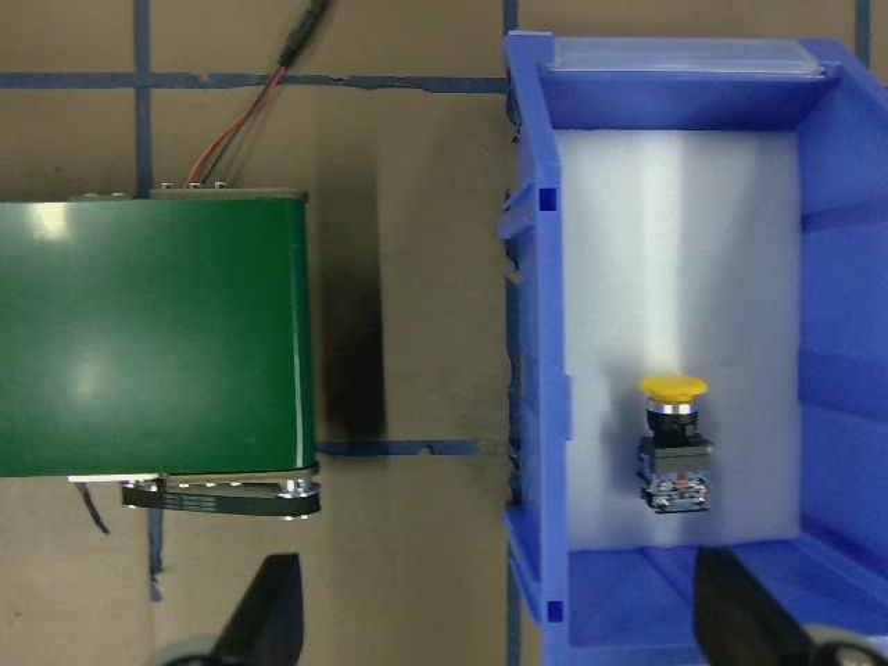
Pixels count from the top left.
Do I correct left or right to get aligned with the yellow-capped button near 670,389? From the hand's current position, the yellow-capped button near 670,389 is to the right.
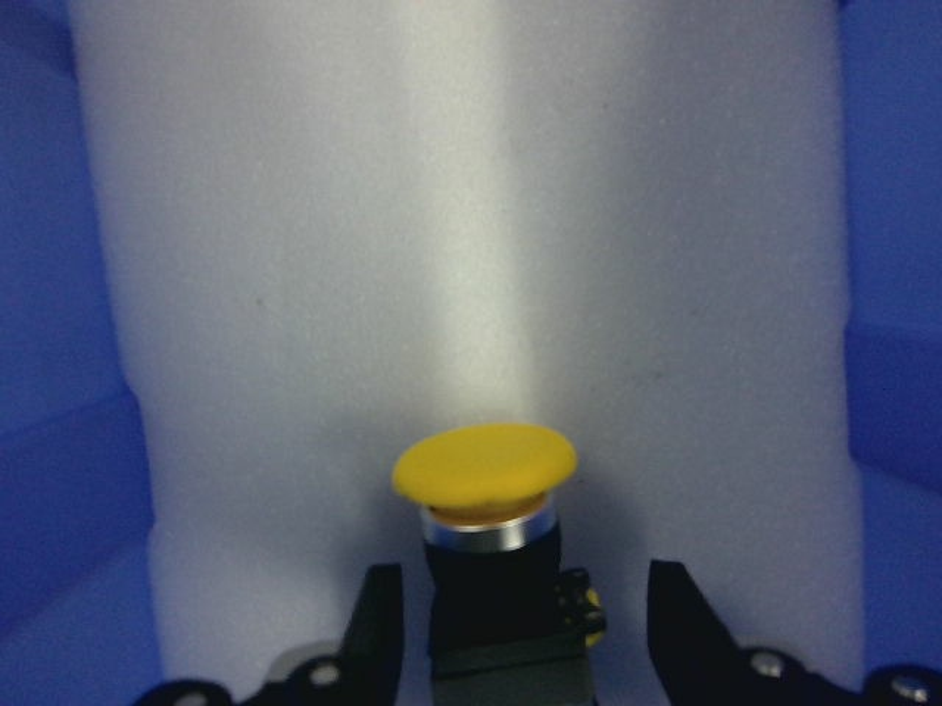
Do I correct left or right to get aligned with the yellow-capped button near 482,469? From the hand's current position, the yellow-capped button near 482,469 is to the left.
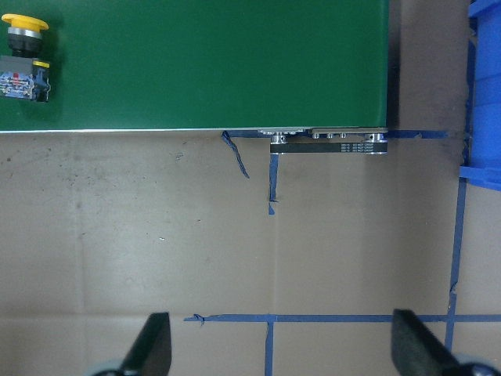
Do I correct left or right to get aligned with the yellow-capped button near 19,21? From the hand's current position, the yellow-capped button near 19,21 is to the left.
